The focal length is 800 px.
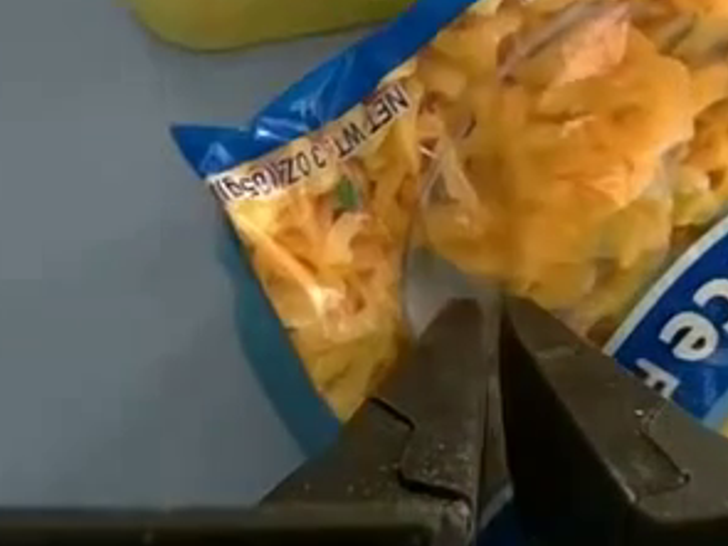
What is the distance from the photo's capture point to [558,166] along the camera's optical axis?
0.095 m

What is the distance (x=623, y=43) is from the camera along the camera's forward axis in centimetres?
9.2

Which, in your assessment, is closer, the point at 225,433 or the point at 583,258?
the point at 583,258

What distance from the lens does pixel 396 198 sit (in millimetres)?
105

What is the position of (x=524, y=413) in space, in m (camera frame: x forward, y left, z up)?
(0.090, -0.018, -0.016)

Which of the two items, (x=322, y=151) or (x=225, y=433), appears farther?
(x=225, y=433)

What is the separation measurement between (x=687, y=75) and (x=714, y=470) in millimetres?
50

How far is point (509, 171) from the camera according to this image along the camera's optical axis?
9.8 centimetres

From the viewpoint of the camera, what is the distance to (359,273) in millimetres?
104

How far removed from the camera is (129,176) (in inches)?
7.16

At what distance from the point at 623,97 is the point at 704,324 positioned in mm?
29

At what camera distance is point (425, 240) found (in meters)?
0.103

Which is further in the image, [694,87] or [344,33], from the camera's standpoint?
[344,33]

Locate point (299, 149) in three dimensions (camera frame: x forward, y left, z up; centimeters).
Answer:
(10.8, 0.8, 1.7)

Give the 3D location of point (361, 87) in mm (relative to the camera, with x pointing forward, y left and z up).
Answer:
(107, 0, 25)

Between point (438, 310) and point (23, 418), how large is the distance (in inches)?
3.81

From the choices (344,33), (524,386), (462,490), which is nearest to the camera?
(462,490)

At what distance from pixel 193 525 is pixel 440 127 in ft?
0.242

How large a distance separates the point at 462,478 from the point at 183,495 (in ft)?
0.368

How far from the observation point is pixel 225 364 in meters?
0.173

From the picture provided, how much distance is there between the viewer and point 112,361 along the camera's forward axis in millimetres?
168

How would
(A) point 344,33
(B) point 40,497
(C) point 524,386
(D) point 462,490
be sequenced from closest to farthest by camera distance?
(D) point 462,490, (C) point 524,386, (B) point 40,497, (A) point 344,33
